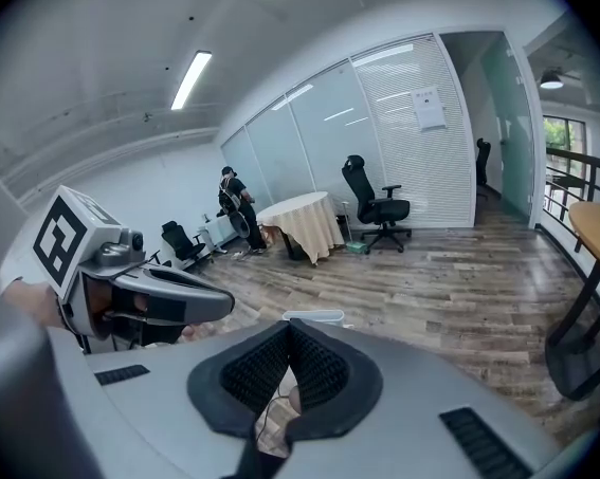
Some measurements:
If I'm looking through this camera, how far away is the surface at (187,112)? 258.5 cm
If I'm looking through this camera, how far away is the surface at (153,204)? 250.8 cm
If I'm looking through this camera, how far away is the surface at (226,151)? 329.9 cm
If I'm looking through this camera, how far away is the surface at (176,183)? 283.1 cm
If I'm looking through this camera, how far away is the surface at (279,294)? 162.8 cm
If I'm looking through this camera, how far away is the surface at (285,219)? 168.8 cm
